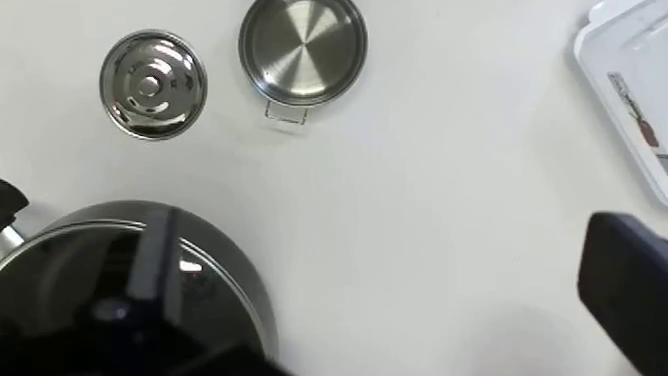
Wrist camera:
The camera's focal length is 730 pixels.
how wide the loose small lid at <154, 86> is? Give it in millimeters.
92 millimeters
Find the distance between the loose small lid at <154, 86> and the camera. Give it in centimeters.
64 centimeters
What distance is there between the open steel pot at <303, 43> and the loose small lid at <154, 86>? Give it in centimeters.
14 centimeters
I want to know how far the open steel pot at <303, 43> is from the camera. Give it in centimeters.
60 centimeters
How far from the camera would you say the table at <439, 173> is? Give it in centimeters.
62 centimeters
